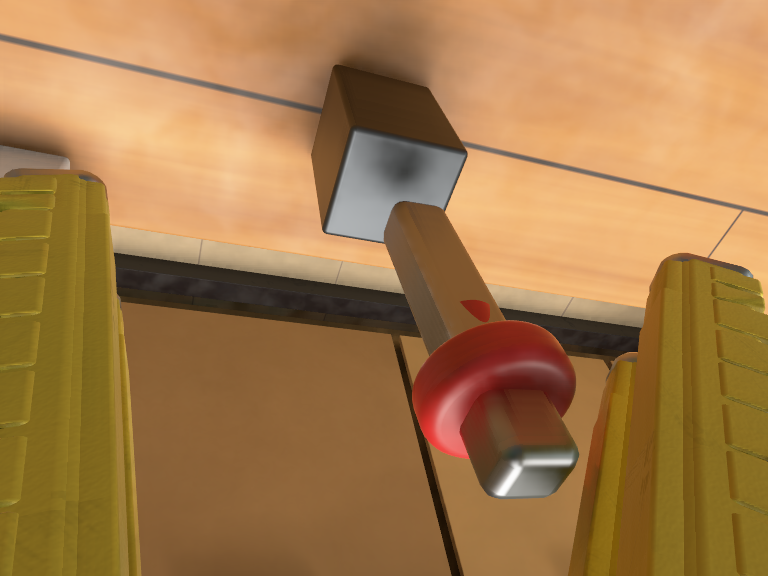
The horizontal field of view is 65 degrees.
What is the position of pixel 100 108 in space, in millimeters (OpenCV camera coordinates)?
(-106, -67, 226)

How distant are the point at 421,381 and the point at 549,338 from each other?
2.9 cm

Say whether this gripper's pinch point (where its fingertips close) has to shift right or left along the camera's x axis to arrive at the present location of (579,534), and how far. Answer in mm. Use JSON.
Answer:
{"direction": "right", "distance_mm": 39}

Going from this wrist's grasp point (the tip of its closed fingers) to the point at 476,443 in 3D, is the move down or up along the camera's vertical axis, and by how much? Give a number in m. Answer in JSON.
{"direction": "down", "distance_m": 0.031}

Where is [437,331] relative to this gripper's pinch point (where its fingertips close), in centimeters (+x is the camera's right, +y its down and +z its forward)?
(1.4, 1.0, -0.3)

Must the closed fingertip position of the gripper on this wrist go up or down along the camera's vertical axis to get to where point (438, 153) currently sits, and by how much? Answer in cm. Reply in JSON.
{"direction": "up", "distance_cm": 4.3}

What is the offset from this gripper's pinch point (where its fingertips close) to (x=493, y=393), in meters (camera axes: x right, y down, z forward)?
(0.023, 0.021, -0.024)

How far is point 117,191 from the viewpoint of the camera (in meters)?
0.247

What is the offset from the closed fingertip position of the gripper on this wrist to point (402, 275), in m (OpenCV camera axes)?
(0.006, -0.004, 0.021)

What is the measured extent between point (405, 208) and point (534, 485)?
0.291ft

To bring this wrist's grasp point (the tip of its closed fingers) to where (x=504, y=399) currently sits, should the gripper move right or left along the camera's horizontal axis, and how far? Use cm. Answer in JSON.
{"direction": "right", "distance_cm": 2.5}

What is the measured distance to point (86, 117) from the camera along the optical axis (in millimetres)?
227

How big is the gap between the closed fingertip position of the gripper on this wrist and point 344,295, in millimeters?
1200

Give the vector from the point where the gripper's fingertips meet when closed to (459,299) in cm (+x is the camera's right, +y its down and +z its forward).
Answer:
(1.9, 0.2, -0.1)

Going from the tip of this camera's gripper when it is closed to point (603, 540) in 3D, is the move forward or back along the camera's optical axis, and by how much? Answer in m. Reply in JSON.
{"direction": "back", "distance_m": 0.040}

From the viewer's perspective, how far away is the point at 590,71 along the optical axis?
0.248 metres

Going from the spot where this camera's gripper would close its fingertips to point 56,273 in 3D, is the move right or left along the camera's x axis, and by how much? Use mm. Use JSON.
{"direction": "left", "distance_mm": 52}

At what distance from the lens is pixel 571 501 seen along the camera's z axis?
1.119 m

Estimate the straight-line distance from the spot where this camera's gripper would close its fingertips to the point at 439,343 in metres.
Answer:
0.019

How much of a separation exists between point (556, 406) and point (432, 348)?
31 millimetres
